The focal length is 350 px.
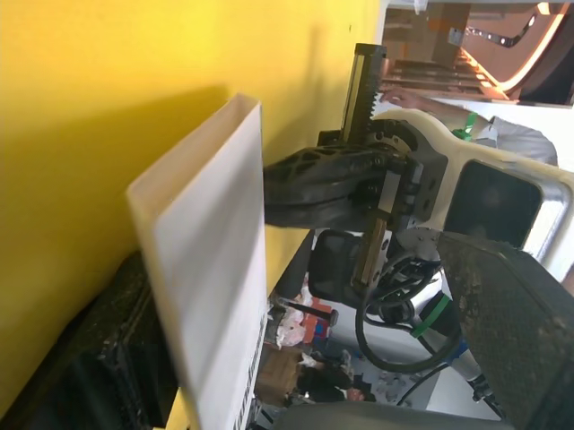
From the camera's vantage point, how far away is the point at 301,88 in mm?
175

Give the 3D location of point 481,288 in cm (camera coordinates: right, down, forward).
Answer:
(4.0, 1.6, 7.6)

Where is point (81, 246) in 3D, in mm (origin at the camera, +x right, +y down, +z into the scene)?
(-39, 6, 64)

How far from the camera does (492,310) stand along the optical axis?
2.81 inches

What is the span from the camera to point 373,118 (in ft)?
0.64

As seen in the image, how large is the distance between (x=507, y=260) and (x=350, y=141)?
0.12 metres

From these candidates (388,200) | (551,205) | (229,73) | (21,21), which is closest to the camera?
(21,21)

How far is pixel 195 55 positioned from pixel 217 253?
0.05 m

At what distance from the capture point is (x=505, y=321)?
0.07 m

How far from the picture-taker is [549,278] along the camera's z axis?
0.213 ft

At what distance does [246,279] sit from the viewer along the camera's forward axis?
10.2cm

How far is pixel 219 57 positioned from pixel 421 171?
0.10 meters

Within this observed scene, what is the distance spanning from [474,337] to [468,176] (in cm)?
9.3

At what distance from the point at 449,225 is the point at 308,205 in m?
0.07

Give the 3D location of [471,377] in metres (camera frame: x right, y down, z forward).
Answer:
(0.160, 0.147, 0.316)

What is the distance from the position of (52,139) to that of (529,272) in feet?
0.28

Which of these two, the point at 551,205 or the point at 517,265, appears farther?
the point at 551,205

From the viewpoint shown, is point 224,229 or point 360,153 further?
point 360,153

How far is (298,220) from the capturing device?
0.436 ft

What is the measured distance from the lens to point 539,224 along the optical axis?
0.423 ft

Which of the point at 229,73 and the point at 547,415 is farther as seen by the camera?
the point at 229,73

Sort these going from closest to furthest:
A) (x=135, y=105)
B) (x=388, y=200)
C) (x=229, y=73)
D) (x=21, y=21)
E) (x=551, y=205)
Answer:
(x=21, y=21) → (x=135, y=105) → (x=229, y=73) → (x=551, y=205) → (x=388, y=200)

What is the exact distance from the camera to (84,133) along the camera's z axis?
0.06m
